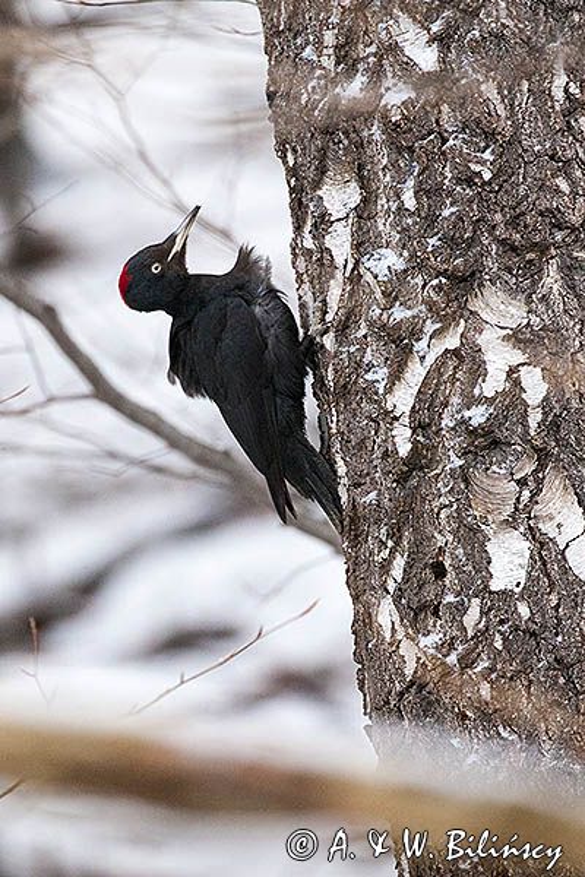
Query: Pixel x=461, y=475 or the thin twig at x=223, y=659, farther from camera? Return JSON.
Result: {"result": "thin twig at x=223, y=659"}
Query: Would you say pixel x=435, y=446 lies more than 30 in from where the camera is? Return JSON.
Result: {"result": true}
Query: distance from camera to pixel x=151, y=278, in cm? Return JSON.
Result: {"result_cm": 211}
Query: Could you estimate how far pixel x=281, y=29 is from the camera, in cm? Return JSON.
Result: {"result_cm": 154}
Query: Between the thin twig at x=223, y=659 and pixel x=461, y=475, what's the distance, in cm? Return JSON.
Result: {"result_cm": 56}
